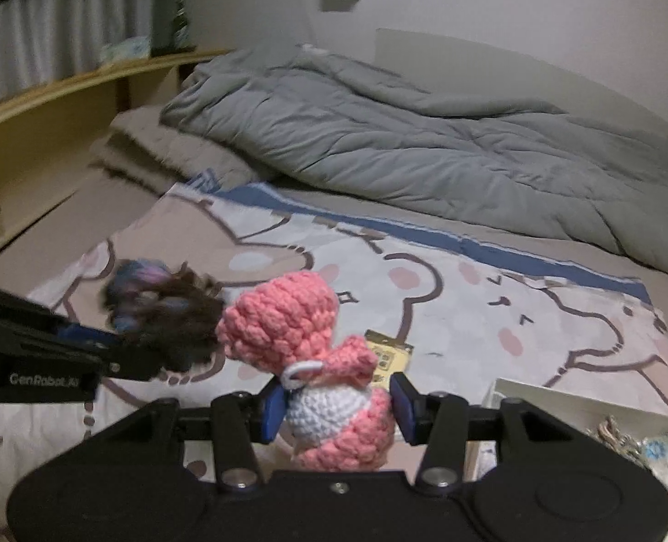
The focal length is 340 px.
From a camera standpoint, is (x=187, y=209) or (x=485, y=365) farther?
(x=187, y=209)

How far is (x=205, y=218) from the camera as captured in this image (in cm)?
56.1

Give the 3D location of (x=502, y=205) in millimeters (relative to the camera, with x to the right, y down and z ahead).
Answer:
(344, -140, 634)

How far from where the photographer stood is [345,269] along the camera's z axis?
473 mm

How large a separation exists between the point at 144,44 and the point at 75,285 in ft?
2.877

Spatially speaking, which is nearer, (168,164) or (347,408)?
(347,408)

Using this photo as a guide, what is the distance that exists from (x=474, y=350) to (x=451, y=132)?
2.133 feet

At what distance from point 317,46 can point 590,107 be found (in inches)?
38.78

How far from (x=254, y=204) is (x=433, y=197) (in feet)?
1.157

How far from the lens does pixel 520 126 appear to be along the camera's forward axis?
2.630ft

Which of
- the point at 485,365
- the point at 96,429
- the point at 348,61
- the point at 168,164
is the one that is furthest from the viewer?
the point at 348,61

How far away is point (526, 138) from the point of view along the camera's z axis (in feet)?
2.514

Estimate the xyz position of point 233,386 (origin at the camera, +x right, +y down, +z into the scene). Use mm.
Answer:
(-99, 112, 312)

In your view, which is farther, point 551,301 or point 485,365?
point 551,301

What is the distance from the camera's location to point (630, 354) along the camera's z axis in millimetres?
337

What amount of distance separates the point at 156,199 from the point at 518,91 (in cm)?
111.3

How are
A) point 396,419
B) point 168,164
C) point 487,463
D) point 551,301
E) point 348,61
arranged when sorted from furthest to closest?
point 348,61, point 168,164, point 551,301, point 487,463, point 396,419

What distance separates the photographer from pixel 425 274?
47.1 cm

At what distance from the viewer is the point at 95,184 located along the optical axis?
714 mm

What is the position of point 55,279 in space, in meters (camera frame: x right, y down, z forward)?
(-0.433, 0.003, 0.399)

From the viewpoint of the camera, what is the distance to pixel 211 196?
595mm

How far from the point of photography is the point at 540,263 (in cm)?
52.2

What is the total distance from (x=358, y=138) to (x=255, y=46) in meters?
0.544
